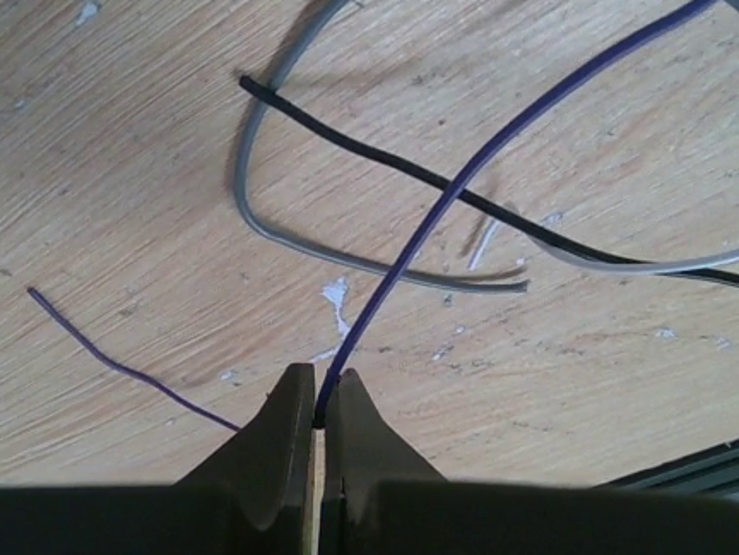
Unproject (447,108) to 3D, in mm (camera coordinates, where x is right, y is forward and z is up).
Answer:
(17, 156, 38)

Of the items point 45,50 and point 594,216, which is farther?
point 594,216

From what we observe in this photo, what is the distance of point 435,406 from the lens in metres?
0.26

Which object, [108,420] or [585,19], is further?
[108,420]

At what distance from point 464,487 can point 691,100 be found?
6.19 inches

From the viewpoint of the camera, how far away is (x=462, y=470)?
0.30m

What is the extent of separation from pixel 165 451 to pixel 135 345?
6.8 centimetres

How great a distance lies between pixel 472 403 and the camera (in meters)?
0.26

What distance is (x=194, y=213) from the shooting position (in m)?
0.17

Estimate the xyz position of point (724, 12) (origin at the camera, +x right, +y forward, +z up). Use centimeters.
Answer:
(7.4, 14.9, 5.6)

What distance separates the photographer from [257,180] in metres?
0.16

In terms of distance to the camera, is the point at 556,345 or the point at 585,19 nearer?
the point at 585,19

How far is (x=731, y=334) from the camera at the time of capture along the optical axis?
0.25m

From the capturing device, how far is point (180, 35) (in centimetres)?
13.2

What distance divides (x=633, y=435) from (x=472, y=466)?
0.07m

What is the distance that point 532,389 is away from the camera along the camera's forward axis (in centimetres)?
25.5

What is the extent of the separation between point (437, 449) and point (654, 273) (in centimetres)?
11.8
